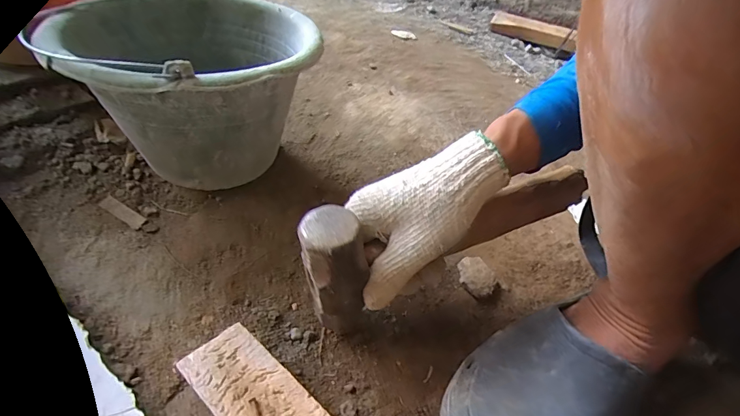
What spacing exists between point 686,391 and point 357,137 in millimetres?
476

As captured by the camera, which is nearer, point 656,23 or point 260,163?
point 656,23

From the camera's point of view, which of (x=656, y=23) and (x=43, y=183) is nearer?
(x=656, y=23)

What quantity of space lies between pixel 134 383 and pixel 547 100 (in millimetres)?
401

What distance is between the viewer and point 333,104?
651mm

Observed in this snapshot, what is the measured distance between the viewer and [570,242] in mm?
493

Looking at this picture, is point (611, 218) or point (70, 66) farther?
point (70, 66)

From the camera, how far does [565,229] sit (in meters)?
0.50

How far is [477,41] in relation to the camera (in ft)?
3.49

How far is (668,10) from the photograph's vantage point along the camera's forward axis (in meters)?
0.14

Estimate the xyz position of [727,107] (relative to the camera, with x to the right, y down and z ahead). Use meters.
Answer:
(0.137, -0.039, 0.152)

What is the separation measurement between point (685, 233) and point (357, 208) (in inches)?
8.06

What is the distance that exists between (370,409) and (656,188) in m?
0.26

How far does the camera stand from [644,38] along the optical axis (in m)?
0.15

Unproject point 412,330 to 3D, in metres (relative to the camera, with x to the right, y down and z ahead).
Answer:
(0.041, 0.118, 0.377)

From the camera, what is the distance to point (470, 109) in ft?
2.36

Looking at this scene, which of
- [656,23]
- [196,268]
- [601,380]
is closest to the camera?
[656,23]

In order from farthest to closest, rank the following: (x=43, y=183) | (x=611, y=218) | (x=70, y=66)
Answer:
(x=43, y=183), (x=70, y=66), (x=611, y=218)

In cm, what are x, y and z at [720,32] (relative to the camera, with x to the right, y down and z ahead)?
(11.9, -6.0, 13.4)

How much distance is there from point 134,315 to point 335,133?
0.35 metres

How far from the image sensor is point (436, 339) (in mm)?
375

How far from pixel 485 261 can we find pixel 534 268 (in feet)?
0.21

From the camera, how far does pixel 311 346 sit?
353mm
